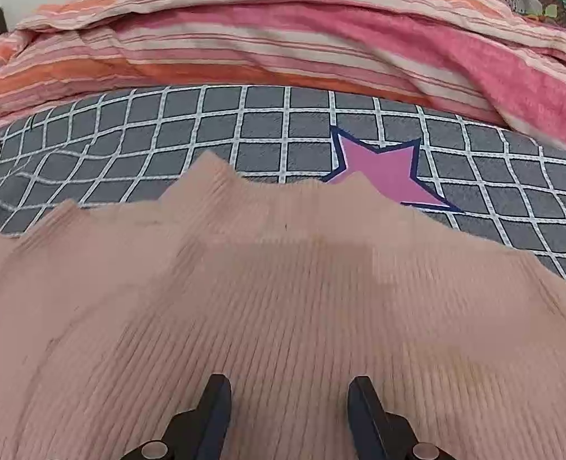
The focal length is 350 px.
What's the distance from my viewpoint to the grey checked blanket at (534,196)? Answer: approximately 25.5 cm
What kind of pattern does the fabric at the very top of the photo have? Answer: Stripes
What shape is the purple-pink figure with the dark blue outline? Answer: A star
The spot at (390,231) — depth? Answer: approximately 20.4 cm
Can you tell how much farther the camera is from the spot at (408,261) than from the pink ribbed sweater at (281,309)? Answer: approximately 3.0 cm
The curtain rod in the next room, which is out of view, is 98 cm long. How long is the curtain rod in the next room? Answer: 98 cm
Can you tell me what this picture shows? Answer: A pinkish-beige ribbed garment or cloth lies on grey bedding with white grid lines, with a striped pink and orange fabric behind it and two dark gripper fingers at the bottom edge.
